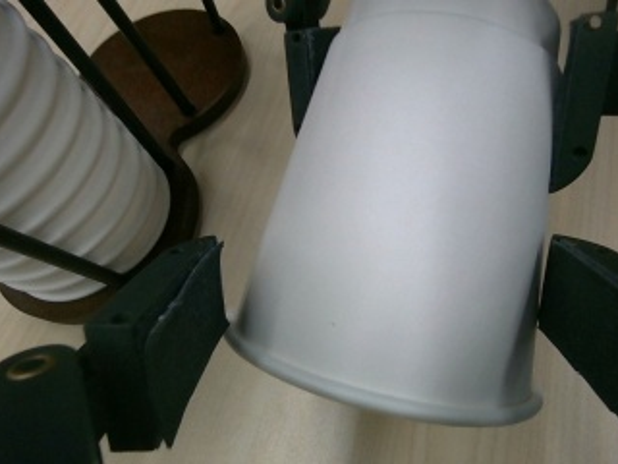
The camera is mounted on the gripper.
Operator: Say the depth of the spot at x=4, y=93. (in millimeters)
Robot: 129
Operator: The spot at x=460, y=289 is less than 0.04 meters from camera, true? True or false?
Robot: false
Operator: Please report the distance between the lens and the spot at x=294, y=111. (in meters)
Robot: 0.137
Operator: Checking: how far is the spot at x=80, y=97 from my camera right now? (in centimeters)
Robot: 16.1
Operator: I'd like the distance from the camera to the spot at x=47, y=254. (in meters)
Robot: 0.155
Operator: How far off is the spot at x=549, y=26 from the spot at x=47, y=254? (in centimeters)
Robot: 17.0
